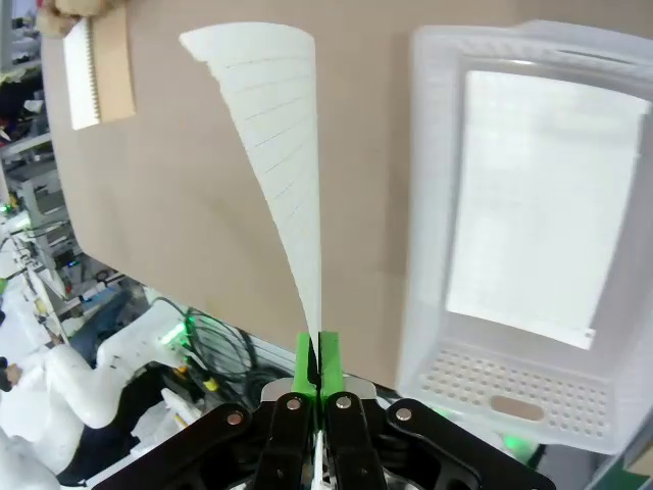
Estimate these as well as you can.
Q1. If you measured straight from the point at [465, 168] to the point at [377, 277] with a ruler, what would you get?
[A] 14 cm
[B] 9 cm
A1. [A]

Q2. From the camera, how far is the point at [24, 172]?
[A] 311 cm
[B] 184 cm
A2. [B]

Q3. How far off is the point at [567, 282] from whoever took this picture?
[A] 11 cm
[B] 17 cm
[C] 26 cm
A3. [C]

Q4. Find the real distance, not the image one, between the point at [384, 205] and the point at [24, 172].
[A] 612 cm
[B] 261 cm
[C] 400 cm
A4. [B]

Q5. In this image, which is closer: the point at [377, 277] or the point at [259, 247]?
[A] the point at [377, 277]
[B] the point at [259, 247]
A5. [A]

